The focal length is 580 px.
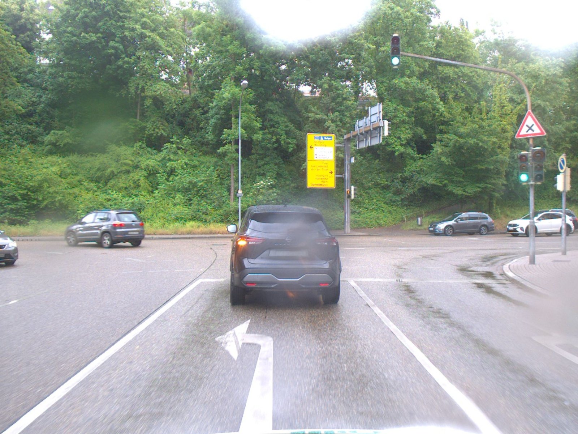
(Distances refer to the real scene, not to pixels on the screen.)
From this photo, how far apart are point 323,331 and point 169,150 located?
4013 cm

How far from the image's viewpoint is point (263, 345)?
8.58m

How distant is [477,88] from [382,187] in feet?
40.0

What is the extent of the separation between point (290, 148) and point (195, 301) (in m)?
35.3

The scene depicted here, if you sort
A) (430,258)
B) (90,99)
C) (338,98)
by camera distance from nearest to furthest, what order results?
(430,258)
(338,98)
(90,99)

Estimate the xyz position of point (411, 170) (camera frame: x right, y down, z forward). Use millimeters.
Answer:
(10141, -3678, 47917)

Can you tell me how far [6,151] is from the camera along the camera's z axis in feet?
165

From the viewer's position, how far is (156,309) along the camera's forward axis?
9.61 m

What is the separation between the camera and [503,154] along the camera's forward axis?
45.2m

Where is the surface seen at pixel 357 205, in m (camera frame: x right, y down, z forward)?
(5.44, -0.91, 46.53)

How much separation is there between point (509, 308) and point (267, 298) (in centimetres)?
417

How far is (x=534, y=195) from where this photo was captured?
166 feet

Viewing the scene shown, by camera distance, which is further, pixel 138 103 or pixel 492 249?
pixel 138 103

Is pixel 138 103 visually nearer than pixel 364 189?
No

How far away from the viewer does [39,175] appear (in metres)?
40.3

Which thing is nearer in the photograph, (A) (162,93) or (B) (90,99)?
(A) (162,93)

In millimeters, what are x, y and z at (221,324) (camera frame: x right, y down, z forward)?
(-960, 1458, 8346)

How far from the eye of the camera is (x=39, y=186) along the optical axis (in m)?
39.8

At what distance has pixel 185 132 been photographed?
5457 cm

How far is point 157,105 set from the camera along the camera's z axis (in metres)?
56.6

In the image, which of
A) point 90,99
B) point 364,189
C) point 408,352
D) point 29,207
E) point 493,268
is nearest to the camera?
point 408,352

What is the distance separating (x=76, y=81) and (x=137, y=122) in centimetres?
565

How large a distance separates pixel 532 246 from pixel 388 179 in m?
21.8
